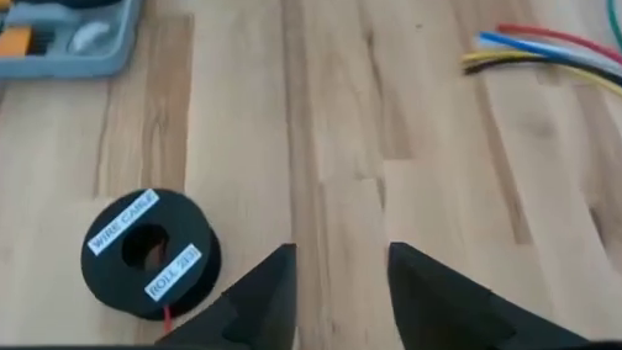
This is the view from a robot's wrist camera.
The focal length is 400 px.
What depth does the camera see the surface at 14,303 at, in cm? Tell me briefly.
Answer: It's about 22.7 centimeters away.
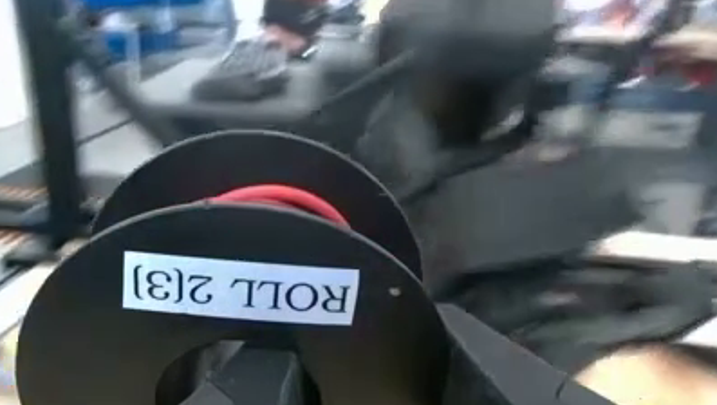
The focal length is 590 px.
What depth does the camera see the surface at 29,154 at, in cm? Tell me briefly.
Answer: It's about 337.0 centimeters away.
